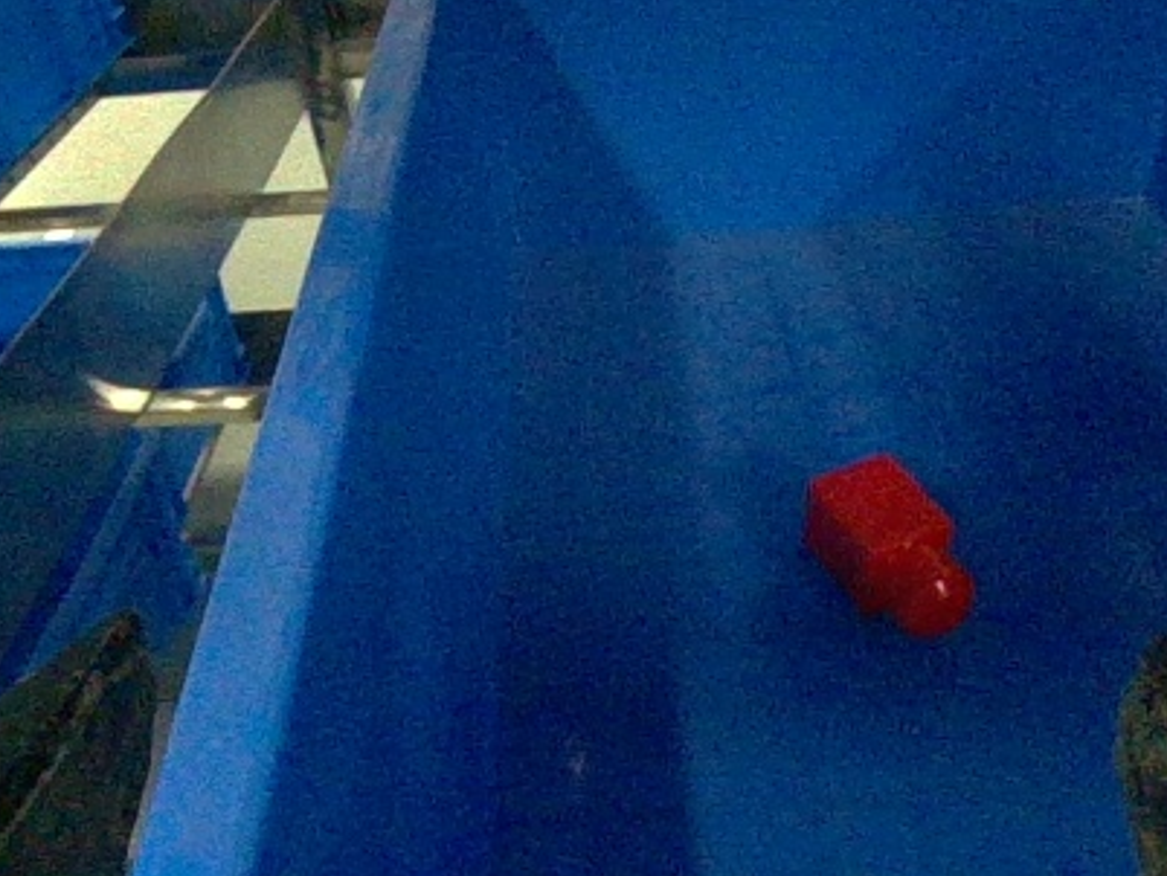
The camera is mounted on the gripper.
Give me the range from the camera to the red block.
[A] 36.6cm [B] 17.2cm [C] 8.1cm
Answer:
[A] 36.6cm
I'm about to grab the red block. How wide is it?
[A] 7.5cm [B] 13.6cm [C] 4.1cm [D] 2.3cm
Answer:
[C] 4.1cm
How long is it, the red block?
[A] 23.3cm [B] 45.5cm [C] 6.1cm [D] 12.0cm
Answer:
[C] 6.1cm
